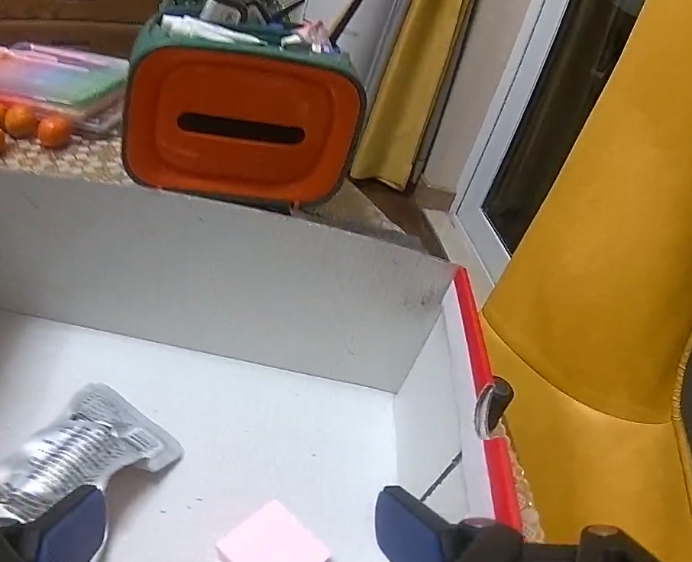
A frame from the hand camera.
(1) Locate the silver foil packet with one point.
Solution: (80,453)
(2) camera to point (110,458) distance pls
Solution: about 0.254 m
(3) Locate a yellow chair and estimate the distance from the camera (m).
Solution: (638,224), 0.368 m
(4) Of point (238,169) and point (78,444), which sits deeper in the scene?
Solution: point (238,169)
